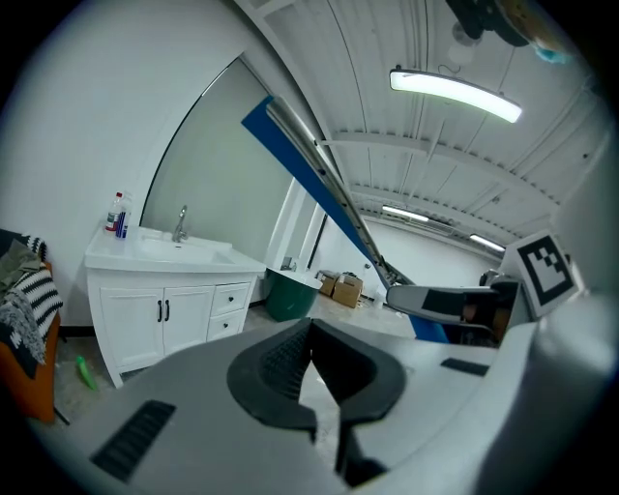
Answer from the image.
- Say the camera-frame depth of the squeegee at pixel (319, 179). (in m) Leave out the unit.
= 0.07
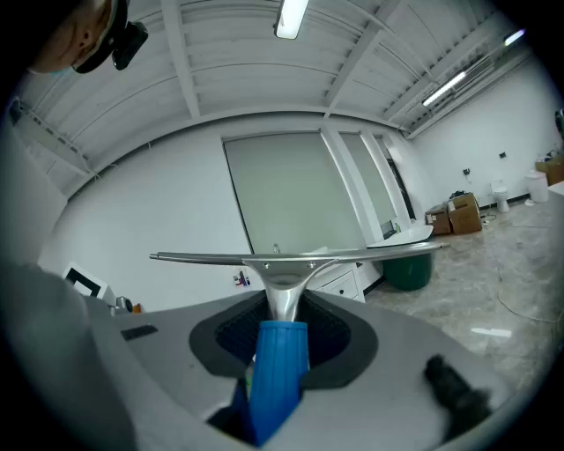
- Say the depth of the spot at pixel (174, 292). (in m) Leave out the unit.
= 1.00
